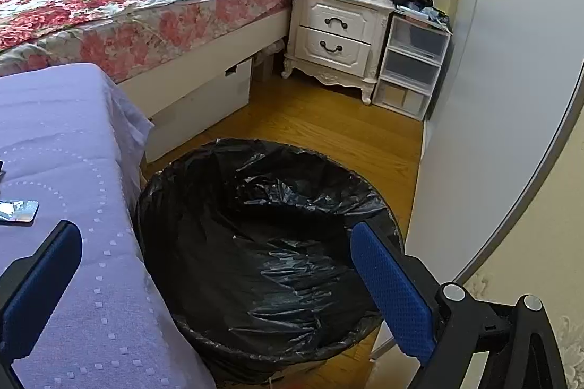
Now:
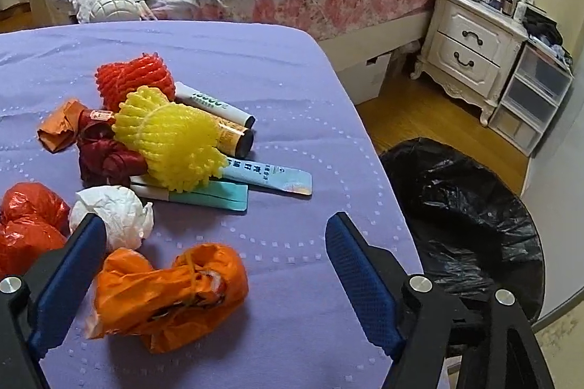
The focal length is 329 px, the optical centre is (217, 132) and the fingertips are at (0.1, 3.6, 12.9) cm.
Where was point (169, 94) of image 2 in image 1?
out of view
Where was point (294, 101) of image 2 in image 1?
[47, 137]
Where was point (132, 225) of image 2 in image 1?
out of view
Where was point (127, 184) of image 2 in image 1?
out of view
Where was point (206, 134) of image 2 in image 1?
out of view
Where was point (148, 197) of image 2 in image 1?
out of view
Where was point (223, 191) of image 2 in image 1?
out of view
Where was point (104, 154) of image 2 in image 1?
out of view
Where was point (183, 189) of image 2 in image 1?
out of view
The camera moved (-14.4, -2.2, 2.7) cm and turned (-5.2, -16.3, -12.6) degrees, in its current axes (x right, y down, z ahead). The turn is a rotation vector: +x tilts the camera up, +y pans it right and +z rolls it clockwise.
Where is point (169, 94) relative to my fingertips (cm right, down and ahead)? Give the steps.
Match in image 1: out of view, so can't triangulate
Depth by eye ≈ 25.6 cm
Right of the camera = (x − centre x) × depth / focal length = (169 − 217) × 25.6 / 329 = -3.7 cm
Down from the camera = (y − centre y) × depth / focal length = (94 − 132) × 25.6 / 329 = -3.0 cm
From the fingertips = (right, down, depth) − fingertips = (-3.7, -3.0, 25.6) − (0.1, 3.6, 12.9) = (-3.8, -6.6, 12.7) cm
If I closed now, would that point be between the fingertips? no
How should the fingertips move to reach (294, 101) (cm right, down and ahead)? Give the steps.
Match in image 1: (47, 137)
Lens distortion: too large to triangulate
Depth by eye ≈ 29.7 cm
Right of the camera ≈ 7.2 cm
Down from the camera ≈ -2.8 cm
From the fingertips = (right, down, depth) − fingertips = (7.2, -2.8, 29.7) − (0.1, 3.6, 12.9) = (7.1, -6.4, 16.8) cm
If I closed now, would that point be between the fingertips? no
